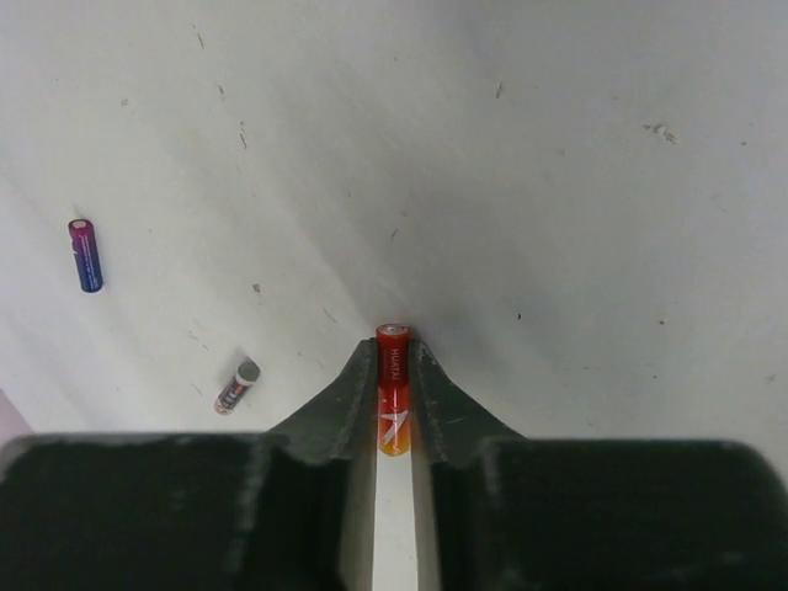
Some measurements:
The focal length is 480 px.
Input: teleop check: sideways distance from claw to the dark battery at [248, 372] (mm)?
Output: left by 64 mm
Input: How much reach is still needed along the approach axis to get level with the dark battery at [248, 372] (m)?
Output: 0.025 m
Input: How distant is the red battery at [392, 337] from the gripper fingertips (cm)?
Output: 0.9 cm
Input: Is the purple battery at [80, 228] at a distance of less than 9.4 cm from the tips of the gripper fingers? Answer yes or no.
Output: no
